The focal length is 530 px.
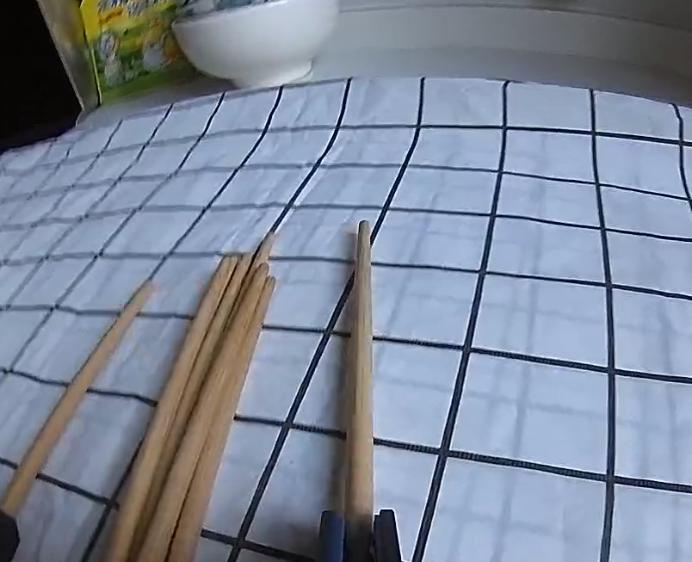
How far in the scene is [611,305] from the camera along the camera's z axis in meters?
0.168

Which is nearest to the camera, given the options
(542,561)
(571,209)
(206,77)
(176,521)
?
(542,561)

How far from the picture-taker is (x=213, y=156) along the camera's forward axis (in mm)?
309

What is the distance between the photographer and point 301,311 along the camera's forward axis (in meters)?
0.189

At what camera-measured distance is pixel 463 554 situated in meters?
0.112

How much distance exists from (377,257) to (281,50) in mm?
246

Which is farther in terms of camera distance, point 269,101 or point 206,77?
point 206,77

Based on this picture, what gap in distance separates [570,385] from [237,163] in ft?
0.721

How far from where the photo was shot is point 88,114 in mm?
508

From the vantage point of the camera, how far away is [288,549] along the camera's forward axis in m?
0.121

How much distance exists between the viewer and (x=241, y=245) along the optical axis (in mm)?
229

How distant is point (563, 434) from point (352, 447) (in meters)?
0.059

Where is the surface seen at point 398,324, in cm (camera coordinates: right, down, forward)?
(1.8, 1.5, 17.6)

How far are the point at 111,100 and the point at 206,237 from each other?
14.98 inches

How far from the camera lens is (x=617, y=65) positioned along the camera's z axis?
0.376m

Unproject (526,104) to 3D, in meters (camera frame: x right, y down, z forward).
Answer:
(0.093, -0.098, 0.261)

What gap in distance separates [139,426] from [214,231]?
0.359 feet

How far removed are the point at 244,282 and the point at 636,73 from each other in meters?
0.362

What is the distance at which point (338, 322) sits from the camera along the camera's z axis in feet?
0.594

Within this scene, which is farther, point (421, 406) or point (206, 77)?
point (206, 77)

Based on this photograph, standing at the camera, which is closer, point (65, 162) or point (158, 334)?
point (158, 334)

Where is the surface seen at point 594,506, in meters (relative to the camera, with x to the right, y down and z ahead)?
(0.064, 0.054, 0.115)

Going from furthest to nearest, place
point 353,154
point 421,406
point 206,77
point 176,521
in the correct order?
point 206,77 > point 353,154 > point 421,406 > point 176,521
